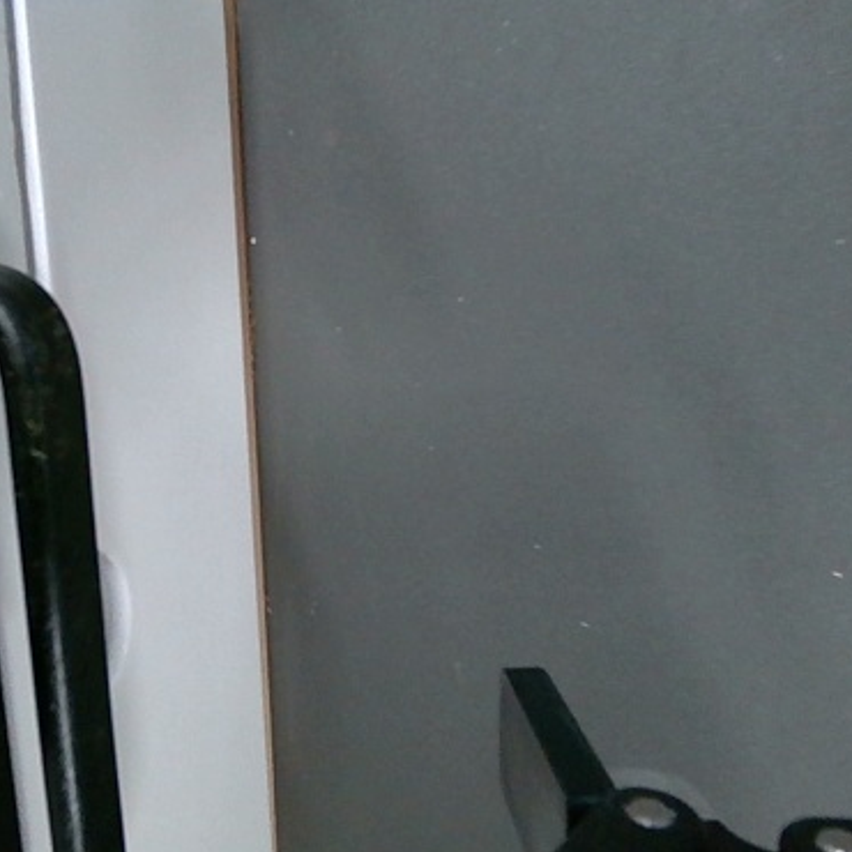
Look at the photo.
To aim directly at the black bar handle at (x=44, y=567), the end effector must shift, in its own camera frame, up.
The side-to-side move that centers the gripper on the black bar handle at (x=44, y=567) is 30 mm left.
